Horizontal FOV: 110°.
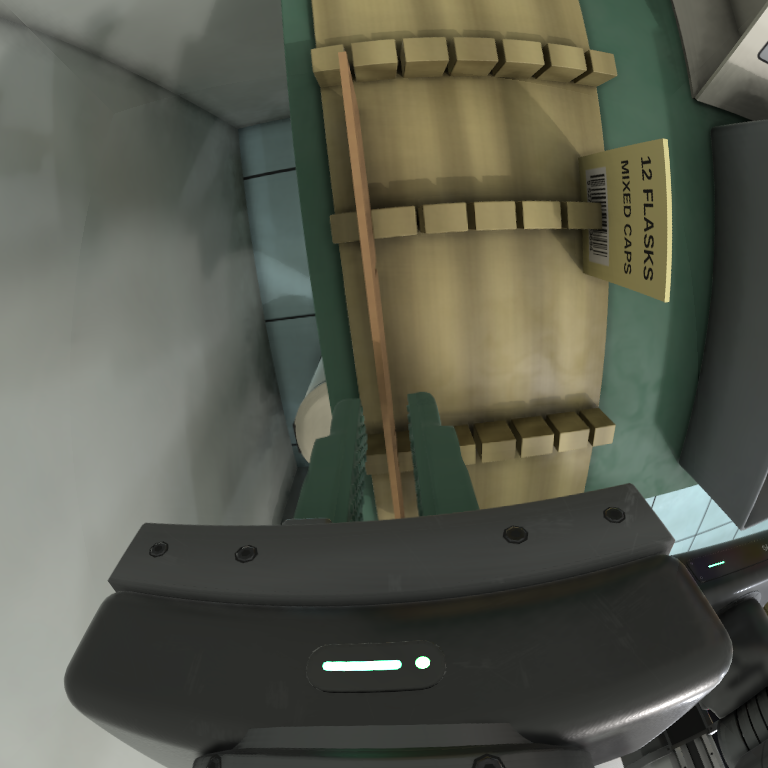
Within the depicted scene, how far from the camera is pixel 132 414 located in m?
0.455

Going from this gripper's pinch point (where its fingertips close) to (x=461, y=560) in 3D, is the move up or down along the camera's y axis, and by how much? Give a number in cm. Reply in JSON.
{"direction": "down", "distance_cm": 1.7}

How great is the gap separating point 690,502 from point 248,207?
6.749ft

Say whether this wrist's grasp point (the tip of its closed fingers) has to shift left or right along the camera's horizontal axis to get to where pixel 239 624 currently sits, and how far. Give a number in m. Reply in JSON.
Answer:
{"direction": "left", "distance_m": 0.024}

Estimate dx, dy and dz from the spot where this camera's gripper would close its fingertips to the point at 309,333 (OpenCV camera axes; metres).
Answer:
(-0.207, -0.153, 0.923)

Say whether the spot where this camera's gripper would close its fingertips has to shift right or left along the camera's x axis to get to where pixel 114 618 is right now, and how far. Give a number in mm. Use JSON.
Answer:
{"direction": "left", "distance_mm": 49}

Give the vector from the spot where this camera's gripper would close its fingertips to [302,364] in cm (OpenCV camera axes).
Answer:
(-23.3, -6.9, 95.8)

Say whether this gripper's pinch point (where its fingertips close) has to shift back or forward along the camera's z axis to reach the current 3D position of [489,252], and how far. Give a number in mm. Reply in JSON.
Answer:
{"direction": "forward", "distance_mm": 71}

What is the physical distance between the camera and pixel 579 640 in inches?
1.71

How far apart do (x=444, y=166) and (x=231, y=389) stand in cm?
70.6

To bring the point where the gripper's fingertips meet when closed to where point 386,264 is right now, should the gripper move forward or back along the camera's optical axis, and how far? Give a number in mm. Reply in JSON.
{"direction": "forward", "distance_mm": 74}

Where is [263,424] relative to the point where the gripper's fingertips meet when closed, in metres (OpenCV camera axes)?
(-0.309, 0.090, 0.823)

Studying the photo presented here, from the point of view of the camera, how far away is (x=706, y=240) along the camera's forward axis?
0.230m

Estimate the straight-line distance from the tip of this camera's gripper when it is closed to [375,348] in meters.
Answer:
0.029

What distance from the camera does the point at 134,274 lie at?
471mm

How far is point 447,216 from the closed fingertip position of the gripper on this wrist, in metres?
0.115

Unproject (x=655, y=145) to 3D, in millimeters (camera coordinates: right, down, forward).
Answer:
(126, -110, 132)

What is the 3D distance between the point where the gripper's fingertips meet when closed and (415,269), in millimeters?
115

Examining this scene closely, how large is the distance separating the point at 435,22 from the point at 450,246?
0.151 metres

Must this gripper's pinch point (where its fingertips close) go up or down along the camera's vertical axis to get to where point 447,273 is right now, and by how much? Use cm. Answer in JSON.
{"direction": "up", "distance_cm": 8.2}
